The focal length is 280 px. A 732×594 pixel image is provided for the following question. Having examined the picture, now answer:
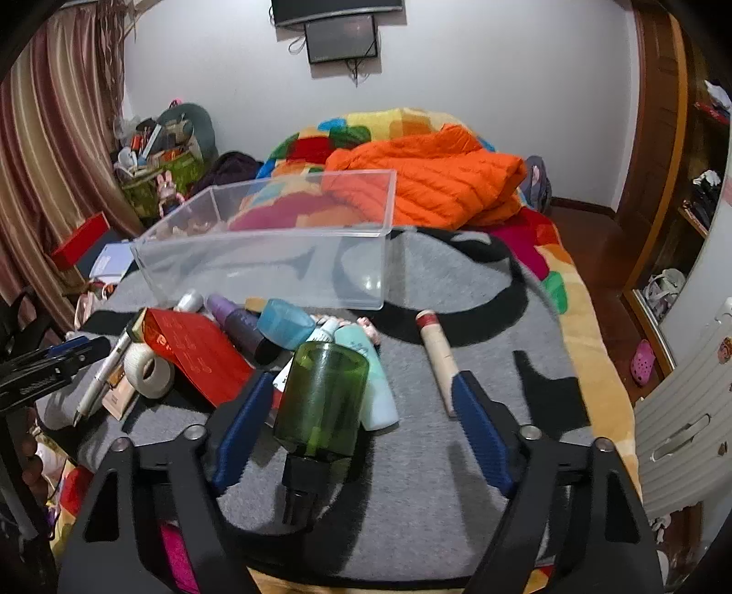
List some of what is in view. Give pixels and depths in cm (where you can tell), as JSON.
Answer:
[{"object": "clear plastic box", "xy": [274, 255]}, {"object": "green bottle", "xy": [322, 402], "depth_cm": 12.5}]

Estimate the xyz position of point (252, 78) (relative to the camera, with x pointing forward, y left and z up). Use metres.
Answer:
(1.250, 0.671, 1.405)

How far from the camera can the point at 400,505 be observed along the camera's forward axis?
0.376 feet

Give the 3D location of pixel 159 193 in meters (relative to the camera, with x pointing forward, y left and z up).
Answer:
(0.963, 0.896, 0.495)

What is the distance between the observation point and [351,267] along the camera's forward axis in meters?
0.203

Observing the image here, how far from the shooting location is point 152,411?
0.513 ft

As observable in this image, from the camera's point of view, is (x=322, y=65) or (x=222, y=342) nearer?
(x=222, y=342)

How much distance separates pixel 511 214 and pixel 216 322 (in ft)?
1.949

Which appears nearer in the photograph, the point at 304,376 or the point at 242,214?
the point at 304,376

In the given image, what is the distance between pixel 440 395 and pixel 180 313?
7.64 inches

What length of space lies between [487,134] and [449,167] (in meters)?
1.348

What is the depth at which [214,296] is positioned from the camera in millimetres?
223

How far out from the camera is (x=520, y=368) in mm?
173

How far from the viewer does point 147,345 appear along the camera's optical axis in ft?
0.522

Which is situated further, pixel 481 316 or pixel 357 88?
pixel 357 88

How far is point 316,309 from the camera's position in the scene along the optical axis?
23.3 centimetres

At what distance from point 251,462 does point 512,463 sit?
5.32 inches

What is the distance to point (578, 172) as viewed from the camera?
1.432m
